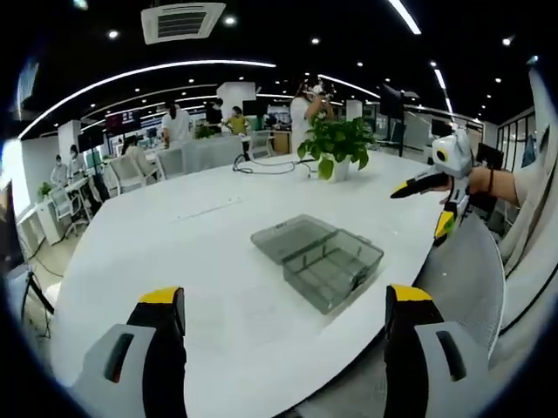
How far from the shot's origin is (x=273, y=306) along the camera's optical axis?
0.863 ft

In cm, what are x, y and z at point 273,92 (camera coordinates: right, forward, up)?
(-33.3, 511.5, 373.9)

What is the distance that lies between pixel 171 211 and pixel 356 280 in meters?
0.614

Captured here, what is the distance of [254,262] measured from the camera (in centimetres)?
35.8

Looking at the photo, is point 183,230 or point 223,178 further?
point 223,178

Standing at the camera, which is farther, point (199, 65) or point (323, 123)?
point (199, 65)

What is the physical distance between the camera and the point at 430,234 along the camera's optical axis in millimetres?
404

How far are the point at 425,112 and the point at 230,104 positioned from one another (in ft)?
19.291

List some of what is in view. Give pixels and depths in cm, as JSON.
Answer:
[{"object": "box", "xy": [319, 256], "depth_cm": 36.2}]

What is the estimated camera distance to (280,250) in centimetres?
35.3

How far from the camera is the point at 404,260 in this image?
1.089 feet

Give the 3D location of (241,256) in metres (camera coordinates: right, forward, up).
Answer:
(-0.090, 0.375, -0.103)

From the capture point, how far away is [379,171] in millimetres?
1011

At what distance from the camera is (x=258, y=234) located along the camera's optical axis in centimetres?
39.8

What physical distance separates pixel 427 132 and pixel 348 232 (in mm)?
5802

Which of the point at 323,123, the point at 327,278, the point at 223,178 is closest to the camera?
the point at 327,278

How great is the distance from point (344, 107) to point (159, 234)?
19.547 feet

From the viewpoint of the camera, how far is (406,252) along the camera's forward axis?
356 mm
